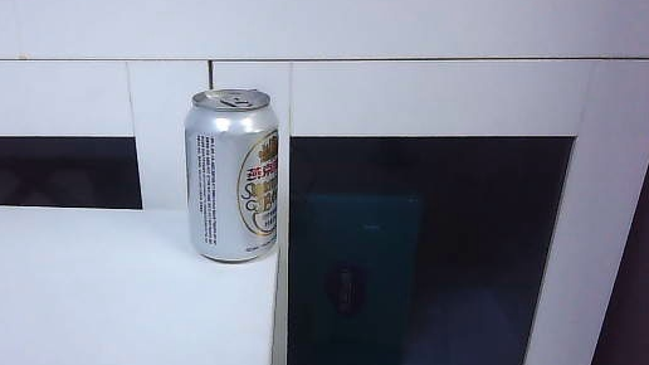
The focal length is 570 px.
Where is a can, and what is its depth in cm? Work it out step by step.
Position in the image: (229, 126)
Edges: (231, 89), (231, 261)
Size in the image = 261 - 89 = 172 px
Real size ≈ 12.0 cm
Distance = focal length · real size / size in the image = 570 · 12.0 / 172 = 39.8 cm
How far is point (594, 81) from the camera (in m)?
0.49
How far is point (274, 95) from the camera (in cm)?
50.5
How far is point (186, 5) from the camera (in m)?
0.47
